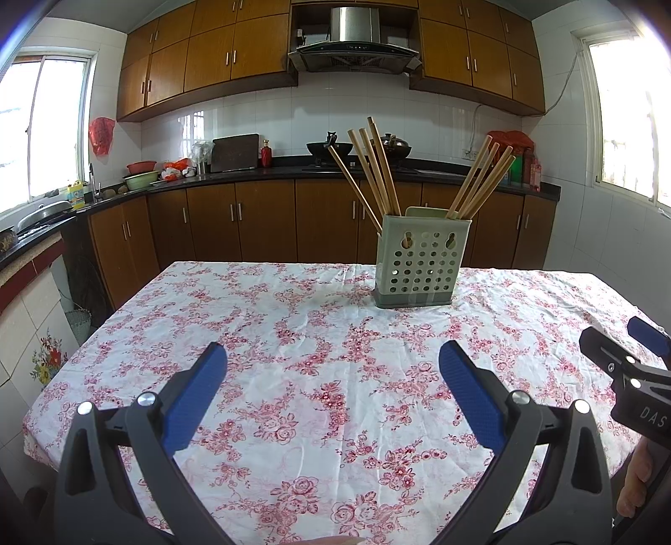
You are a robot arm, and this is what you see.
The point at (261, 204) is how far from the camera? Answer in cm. 149.7 centimeters
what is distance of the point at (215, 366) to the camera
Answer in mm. 98 millimeters
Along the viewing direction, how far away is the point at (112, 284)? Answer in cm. 118.5 centimeters
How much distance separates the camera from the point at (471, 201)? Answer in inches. 12.4 inches
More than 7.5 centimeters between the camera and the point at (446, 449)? Yes
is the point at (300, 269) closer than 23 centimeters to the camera No
